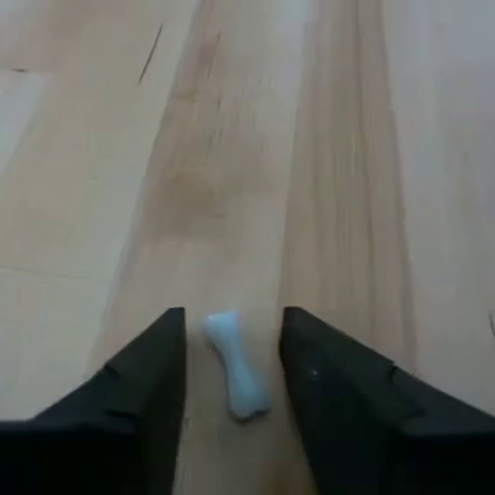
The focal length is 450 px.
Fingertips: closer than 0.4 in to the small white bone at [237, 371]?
No

